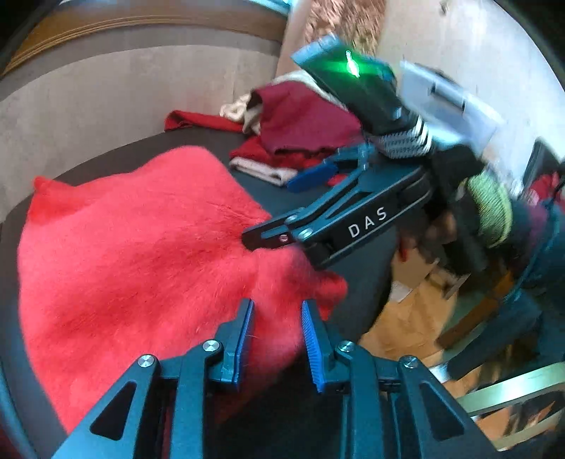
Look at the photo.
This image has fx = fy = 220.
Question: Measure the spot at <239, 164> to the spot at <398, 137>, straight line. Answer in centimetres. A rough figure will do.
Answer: 27 cm.

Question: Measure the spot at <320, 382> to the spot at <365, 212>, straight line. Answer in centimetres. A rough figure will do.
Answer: 7 cm.

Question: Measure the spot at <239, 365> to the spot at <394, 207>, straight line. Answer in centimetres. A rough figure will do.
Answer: 9 cm.

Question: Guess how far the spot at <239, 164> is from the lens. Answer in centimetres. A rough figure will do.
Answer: 31 cm.

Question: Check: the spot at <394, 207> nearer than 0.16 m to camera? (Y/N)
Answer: Y.

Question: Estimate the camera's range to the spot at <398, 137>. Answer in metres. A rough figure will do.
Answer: 0.08 m.

